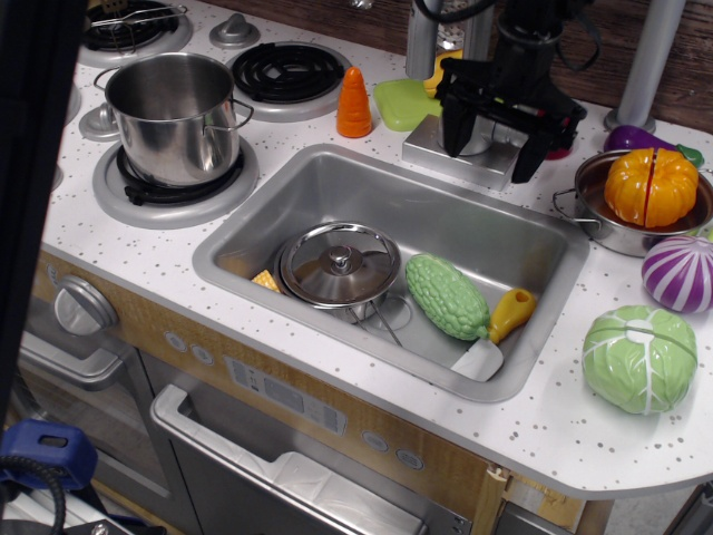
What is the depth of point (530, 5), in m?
0.39
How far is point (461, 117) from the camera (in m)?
0.47
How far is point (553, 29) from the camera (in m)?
0.41
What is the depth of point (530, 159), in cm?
46.5
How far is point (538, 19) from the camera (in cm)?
39.5
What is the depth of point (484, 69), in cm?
45.7
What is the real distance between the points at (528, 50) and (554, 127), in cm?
5.8
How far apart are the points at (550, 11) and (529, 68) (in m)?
0.04
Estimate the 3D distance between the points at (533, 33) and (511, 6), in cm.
2.1
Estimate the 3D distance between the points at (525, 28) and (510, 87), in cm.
4.2
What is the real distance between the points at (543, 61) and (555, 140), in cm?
5.4
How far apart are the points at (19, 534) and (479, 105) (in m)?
0.37
